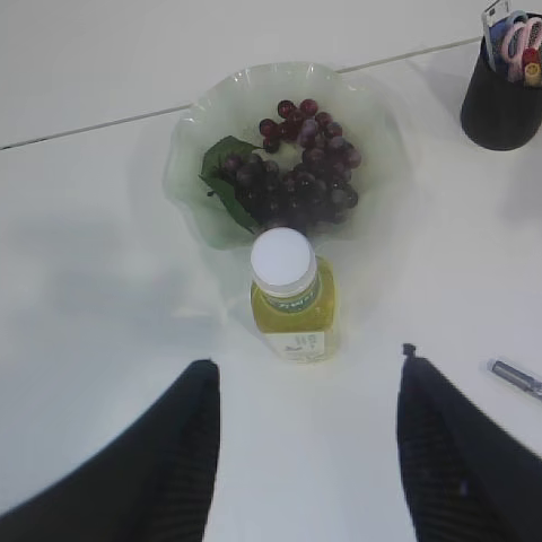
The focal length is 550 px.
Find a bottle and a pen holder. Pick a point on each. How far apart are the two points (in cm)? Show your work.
Bottle: pixel (293, 287), depth ≈ 33.3 cm
Pen holder: pixel (504, 112), depth ≈ 52.0 cm
Gap across the image ≈ 24.7 cm
Depth gap = 52.0 - 33.3 = 18.7 cm
Straight-line distance = √(gap across the image² + depth gap²) = √(24.7² + 18.7²) = 31.0 cm
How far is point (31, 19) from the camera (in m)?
0.707
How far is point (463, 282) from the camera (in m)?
0.526
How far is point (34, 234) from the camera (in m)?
0.591
